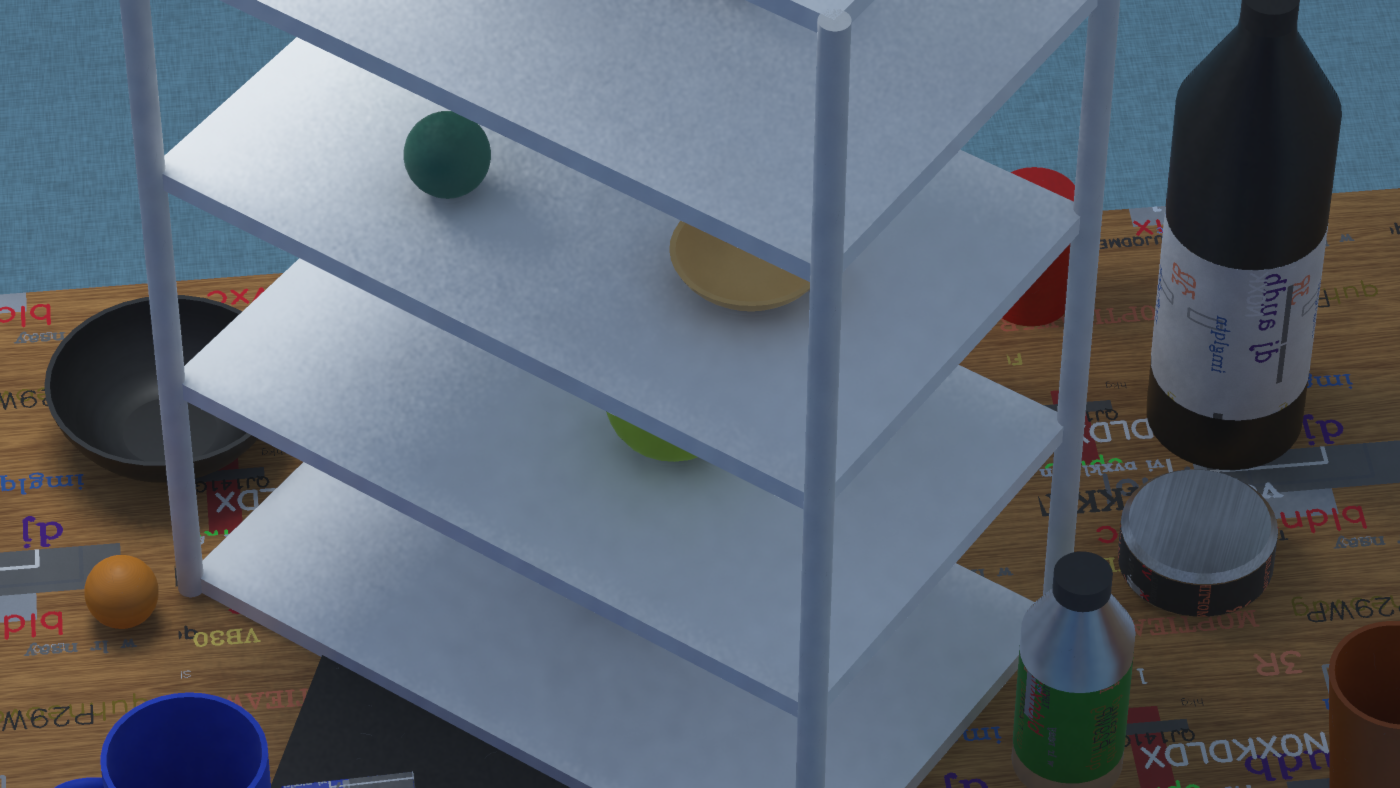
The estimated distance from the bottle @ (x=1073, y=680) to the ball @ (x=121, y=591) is 0.52 m.
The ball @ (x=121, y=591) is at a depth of 2.75 m.
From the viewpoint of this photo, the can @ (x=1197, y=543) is 2.78 m away.
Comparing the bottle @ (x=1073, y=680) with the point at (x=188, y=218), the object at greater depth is the point at (x=188, y=218).
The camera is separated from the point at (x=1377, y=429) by 2.89 m.
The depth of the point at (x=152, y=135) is 2.55 m.
